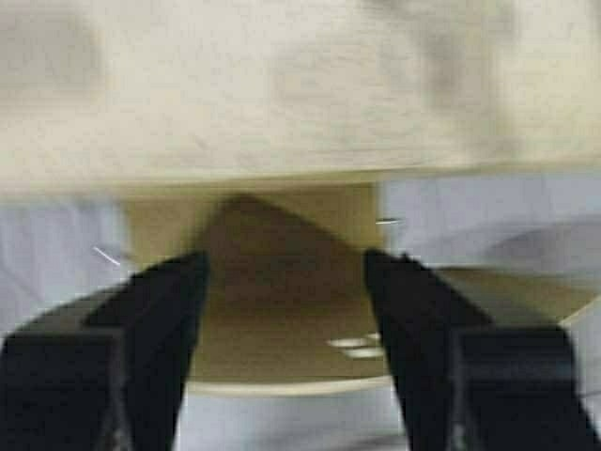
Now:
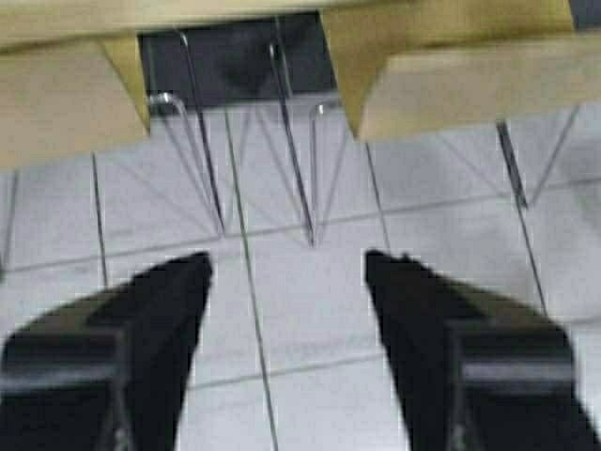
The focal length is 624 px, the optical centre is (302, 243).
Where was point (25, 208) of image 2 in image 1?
out of view
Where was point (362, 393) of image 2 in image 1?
out of view
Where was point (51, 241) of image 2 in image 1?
out of view
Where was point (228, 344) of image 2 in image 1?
out of view
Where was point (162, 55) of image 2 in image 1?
out of view
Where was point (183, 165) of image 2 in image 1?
out of view
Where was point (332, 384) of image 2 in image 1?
out of view
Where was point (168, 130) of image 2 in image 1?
out of view
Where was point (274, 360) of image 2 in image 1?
out of view
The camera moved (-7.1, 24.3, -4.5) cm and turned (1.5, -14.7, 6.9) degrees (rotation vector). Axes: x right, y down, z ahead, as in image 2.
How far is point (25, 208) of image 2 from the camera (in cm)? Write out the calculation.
In image 1: out of view, so can't triangulate
Depth by eye ≈ 123.5 cm
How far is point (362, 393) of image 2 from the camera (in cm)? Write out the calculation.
In image 1: out of view, so can't triangulate
Depth by eye ≈ 118.2 cm
